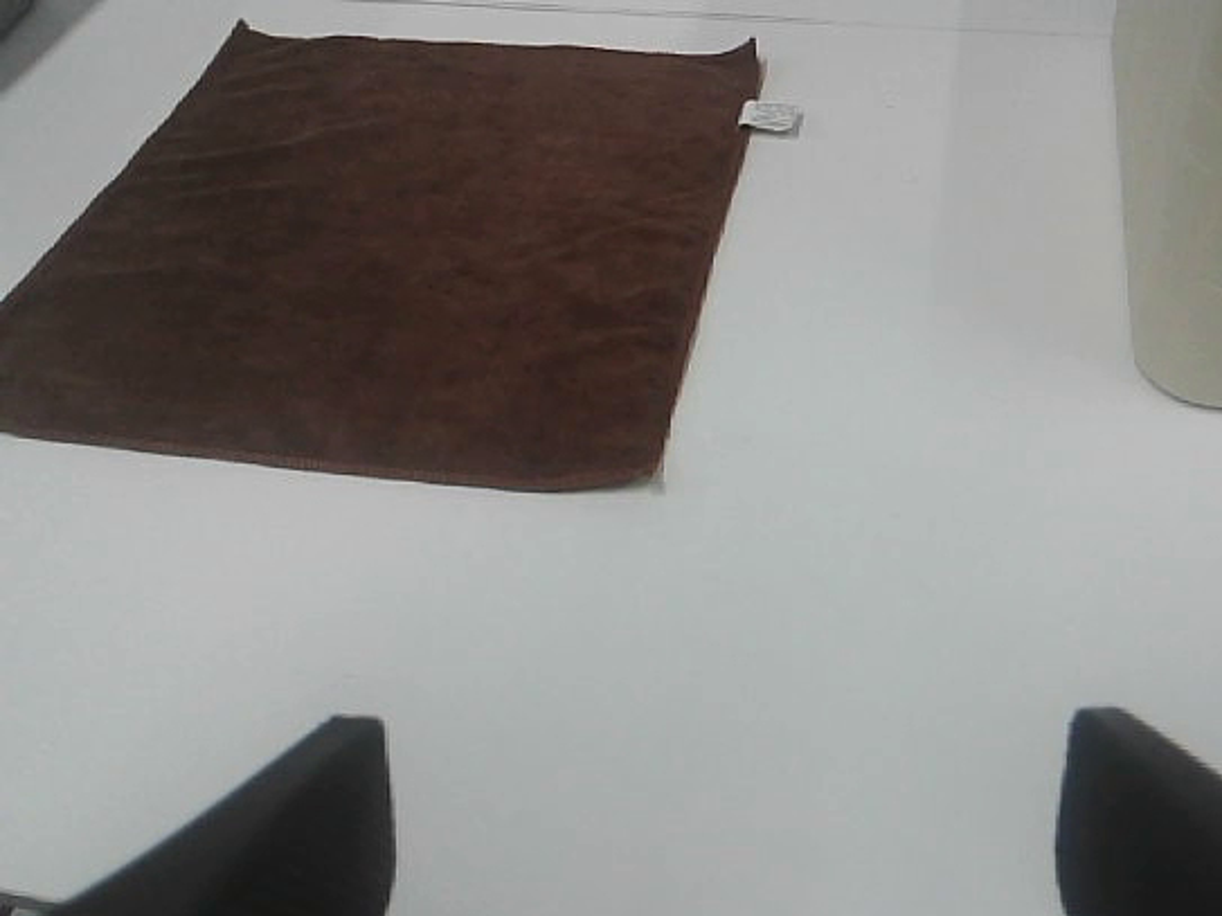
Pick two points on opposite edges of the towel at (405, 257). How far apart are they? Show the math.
Physical span ≈ 31.4 cm
Edge pixels: (52, 247), (711, 267)
Apparent span = √((711 − 52)² + (267 − 247)²) = 659 px
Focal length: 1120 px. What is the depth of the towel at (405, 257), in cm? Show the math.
Distance from the camera = focal length × physical span ÷ apparent span = 1120 × 31.4 ÷ 659 = 53.4 cm
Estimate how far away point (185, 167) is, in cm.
57.6
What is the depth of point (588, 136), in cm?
58.6
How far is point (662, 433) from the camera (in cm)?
46.1
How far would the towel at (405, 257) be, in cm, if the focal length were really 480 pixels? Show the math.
Distance from the camera = focal length × physical span ÷ apparent span = 480 × 31.4 ÷ 659 = 22.9 cm
